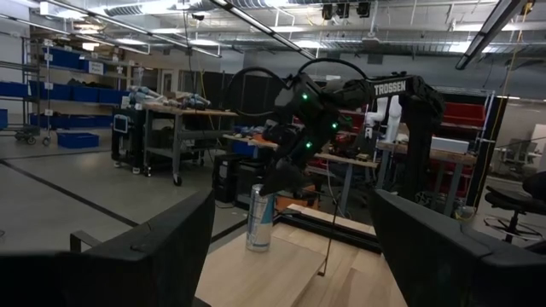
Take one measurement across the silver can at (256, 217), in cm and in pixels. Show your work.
True size ≈ 5.2 cm
Endpoints: (247, 216), (272, 219)
Apparent size = √((272 − 247)² + (219 − 216)²) = 25 px
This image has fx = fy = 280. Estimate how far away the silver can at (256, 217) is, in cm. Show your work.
Distance from the camera = focal length × true size / apparent size = 280 × 5.2 / 25 = 58.2 cm
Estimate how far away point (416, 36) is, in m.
4.440
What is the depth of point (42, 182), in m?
3.102
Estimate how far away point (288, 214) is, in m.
0.898
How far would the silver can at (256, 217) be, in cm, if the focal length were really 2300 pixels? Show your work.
Distance from the camera = focal length × true size / apparent size = 2300 × 5.2 / 25 = 478.4 cm
